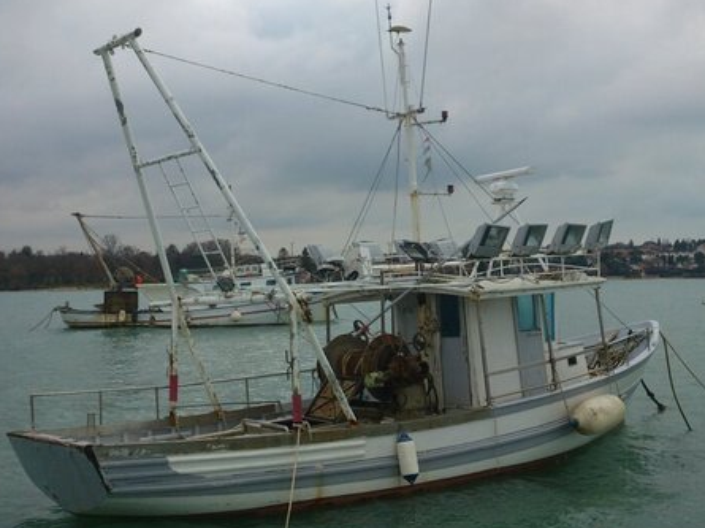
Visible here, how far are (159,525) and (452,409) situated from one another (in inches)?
193

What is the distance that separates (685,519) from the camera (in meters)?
11.6

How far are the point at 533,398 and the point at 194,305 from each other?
567 cm

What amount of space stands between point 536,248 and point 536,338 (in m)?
1.65

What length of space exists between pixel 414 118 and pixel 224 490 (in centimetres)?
858

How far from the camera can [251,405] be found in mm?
13789

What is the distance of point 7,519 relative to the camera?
12.6 metres

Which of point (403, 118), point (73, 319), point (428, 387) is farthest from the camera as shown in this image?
point (73, 319)

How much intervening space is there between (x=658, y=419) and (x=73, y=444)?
14.1m

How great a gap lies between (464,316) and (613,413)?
3.07m

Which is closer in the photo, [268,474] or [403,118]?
[268,474]

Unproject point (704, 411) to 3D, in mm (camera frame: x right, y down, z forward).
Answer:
(9018, 3781, 19991)

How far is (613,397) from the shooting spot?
13625mm

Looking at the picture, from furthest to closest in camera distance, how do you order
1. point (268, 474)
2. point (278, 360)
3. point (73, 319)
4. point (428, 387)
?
point (73, 319) → point (278, 360) → point (428, 387) → point (268, 474)

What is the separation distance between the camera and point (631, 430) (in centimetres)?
1766

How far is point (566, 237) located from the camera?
14.4 metres

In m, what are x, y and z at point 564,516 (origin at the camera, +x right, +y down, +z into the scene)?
(3.19, 3.78, 11.73)

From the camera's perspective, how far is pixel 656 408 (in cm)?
2037

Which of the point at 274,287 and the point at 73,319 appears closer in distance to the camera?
the point at 274,287

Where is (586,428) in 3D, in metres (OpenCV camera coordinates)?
(3.95, 2.78, 13.16)

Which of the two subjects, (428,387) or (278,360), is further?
(278,360)

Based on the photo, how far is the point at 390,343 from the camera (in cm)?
1290

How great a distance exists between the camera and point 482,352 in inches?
490
